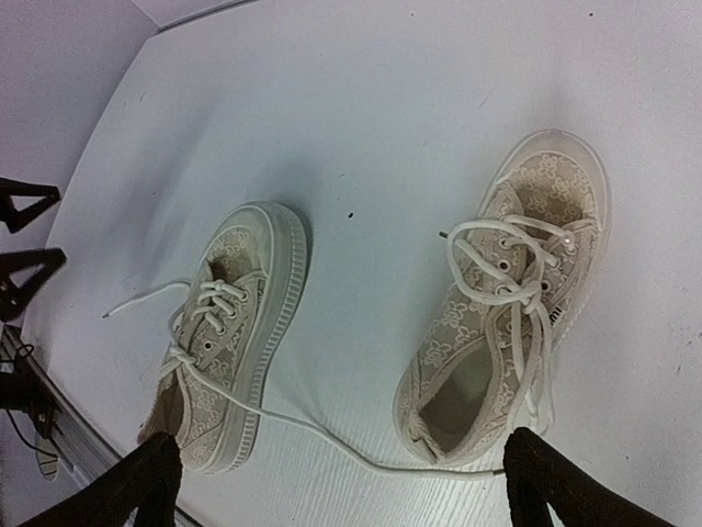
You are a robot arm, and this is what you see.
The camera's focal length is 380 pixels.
Q: Which lies at the greater depth: the spot at (137, 280) or the spot at (201, 504)? Use a full sentence.
A: Of the spot at (137, 280) and the spot at (201, 504), the more remote from the camera is the spot at (137, 280).
Q: Measure the spot at (137, 280) to the spot at (305, 102), straight line. Use millimeters. Use a full sentence.
A: Taking depth into account, the spot at (137, 280) and the spot at (305, 102) are 294 millimetres apart.
Q: What's the distance between the spot at (529, 385) and the spot at (599, 279)? Use millimeters. Use a full sentence.
A: As the crow flies, the spot at (529, 385) to the spot at (599, 279) is 115 millimetres.
Q: I need to know: is the spot at (529, 385) over 100 millimetres from the camera?
A: Yes.
Q: What distance is the spot at (352, 360) from the camera at? Use millimeters. Use a full sentence.
A: The camera is separated from the spot at (352, 360) by 291 millimetres.
